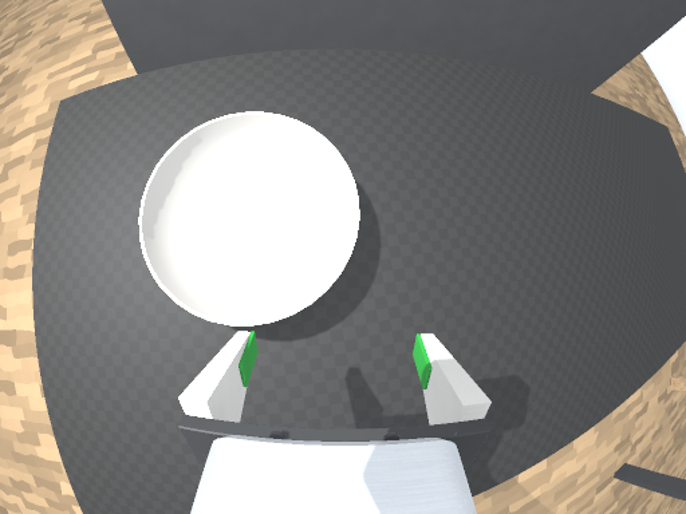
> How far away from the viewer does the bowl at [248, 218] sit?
roughly 28.9 centimeters
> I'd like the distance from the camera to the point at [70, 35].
roughly 93.9 centimeters
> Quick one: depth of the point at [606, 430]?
roughly 100.5 centimeters
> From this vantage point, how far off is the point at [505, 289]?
roughly 32.5 centimeters
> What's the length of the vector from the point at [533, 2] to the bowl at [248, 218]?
roughly 81.7 centimeters
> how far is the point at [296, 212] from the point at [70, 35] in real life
roughly 197.1 centimeters
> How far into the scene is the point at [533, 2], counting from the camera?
roughly 47.7 centimeters
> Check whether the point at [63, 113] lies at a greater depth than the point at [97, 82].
no
